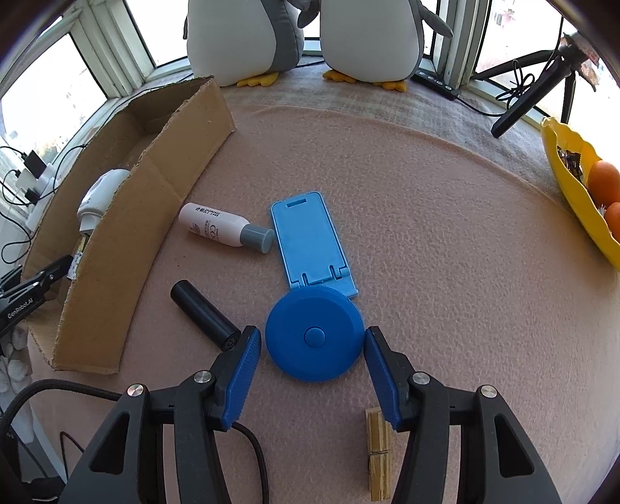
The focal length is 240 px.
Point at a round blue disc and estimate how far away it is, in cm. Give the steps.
Pixel: (313, 329)
Edge pixels: (280, 299), (349, 368)
Size in the image = sqrt((349 - 280)**2 + (368 - 299)**2) = 98 px
Actual size ~ 4.8 cm
Depth = focal length * actual size / size in the image = 240 * 4.8 / 98 = 11.8 cm
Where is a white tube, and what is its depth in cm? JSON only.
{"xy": [220, 226], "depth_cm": 14.1}
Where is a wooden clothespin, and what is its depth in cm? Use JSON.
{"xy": [378, 429], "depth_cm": 9.9}
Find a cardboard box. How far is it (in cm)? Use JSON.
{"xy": [181, 123], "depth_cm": 13.2}
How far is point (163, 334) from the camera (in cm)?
13.8
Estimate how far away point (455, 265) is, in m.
0.137
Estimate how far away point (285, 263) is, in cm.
14.3
